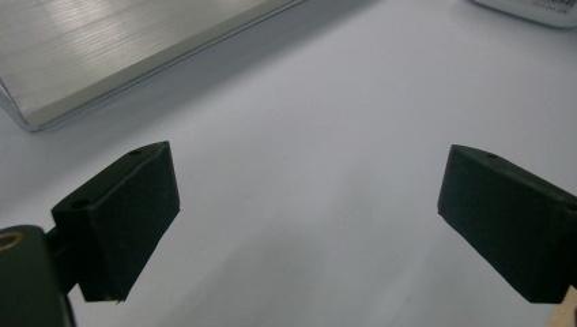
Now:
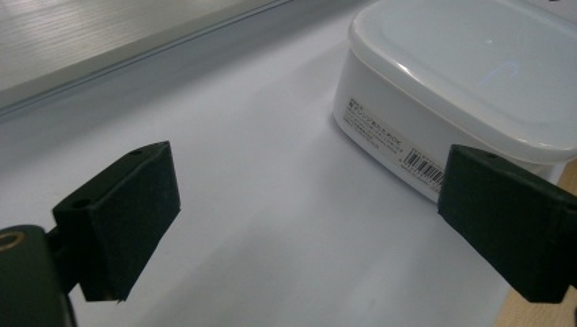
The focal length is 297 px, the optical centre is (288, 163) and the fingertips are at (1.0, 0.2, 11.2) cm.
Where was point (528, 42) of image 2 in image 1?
out of view
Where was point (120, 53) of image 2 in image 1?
[155, 60]
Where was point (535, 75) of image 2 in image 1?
out of view
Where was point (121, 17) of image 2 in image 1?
[155, 25]
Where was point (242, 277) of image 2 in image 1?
[269, 274]
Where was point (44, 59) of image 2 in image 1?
[88, 70]
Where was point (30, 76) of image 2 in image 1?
[78, 87]
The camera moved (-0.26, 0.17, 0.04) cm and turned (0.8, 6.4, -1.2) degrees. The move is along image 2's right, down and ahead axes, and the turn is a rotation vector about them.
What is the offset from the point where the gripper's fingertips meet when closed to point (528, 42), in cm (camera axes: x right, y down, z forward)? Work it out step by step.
Same point in image 1: out of view, so can't triangulate
Depth by eye ~ 15.5 cm
Right of the camera ~ 12.7 cm
Down from the camera ~ -6.4 cm
From the fingertips = (right, down, depth) - fingertips = (12.7, -6.4, 15.5) - (1.0, 0.2, 11.2) = (11.7, -6.6, 4.3) cm
Between the fingers? no
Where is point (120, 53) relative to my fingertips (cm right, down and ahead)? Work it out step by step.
Same point in image 1: (155, 60)
Lens distortion: small
Corrected for the turn = (155, 60) rotated by (-0.8, -6.4, 1.2) degrees = (116, 55)
Parallax in x = 116 - 120 = -4 px, too small to triangulate
Depth by eye ~ 19.0 cm
Right of the camera ~ -10.9 cm
Down from the camera ~ -7.1 cm
From the fingertips = (right, down, depth) - fingertips = (-10.9, -7.1, 19.0) - (1.0, 0.2, 11.2) = (-11.9, -7.3, 7.8) cm
Between the fingers? no
